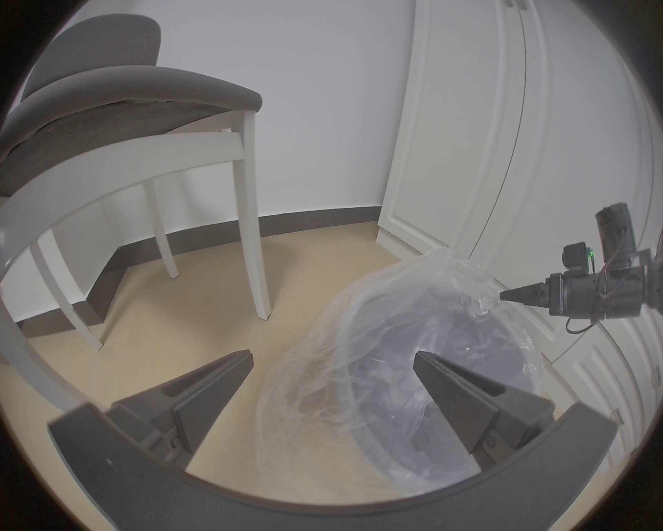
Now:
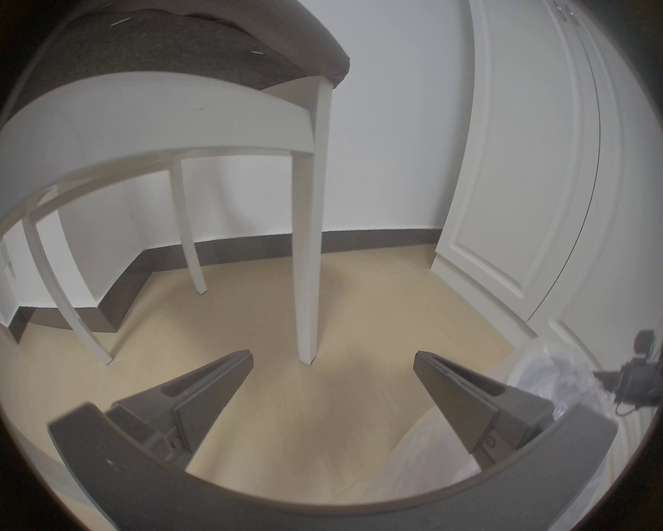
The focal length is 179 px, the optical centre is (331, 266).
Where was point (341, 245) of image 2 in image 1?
[295, 226]
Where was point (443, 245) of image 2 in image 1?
[383, 219]
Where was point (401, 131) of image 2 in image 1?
[342, 121]
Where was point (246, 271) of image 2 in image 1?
[212, 255]
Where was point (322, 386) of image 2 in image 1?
[277, 334]
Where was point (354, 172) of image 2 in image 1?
[300, 161]
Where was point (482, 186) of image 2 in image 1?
[412, 165]
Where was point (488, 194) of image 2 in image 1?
[416, 172]
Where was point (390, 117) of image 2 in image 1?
[331, 109]
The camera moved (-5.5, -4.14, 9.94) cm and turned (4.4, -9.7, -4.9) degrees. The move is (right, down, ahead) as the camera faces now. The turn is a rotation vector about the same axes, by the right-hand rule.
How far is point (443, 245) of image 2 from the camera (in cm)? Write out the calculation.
In image 1: (383, 219)
Lens distortion: too large to triangulate
Depth by eye: about 58.3 cm
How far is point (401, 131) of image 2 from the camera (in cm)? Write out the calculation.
In image 1: (342, 121)
Lens distortion: too large to triangulate
Depth by eye: about 52.5 cm
